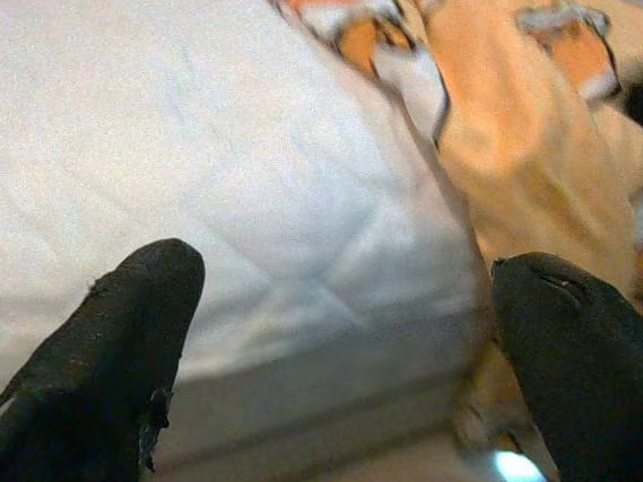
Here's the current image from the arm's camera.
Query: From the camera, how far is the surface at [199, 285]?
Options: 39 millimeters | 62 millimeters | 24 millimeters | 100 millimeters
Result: 100 millimeters
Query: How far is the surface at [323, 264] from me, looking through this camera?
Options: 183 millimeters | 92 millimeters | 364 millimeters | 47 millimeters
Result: 364 millimeters
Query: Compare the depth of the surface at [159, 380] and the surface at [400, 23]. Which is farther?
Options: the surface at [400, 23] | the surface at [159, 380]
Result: the surface at [400, 23]
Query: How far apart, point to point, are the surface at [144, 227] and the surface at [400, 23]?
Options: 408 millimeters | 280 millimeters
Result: 280 millimeters
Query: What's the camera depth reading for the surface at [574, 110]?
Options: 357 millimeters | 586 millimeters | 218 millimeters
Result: 357 millimeters
